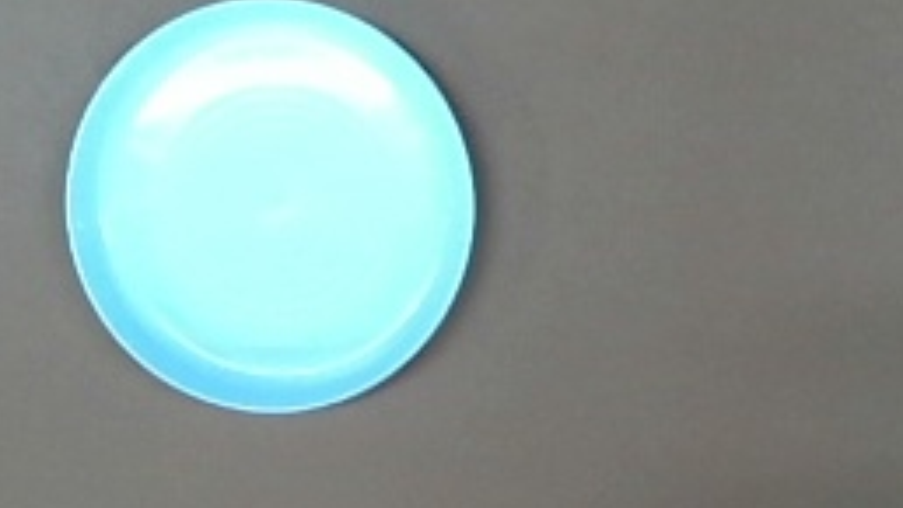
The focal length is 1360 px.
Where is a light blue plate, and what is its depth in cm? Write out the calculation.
Position in the image: (271, 190)
Endpoints: (68, 204), (474, 204)
Size in pixels = 474 − 68 = 406 px
Real size ≈ 18.5 cm
Distance = focal length × real size / size in pixels = 1360 × 18.5 / 406 = 62.0 cm
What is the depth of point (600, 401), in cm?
62.7
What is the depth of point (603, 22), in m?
0.61
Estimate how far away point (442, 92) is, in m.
0.61
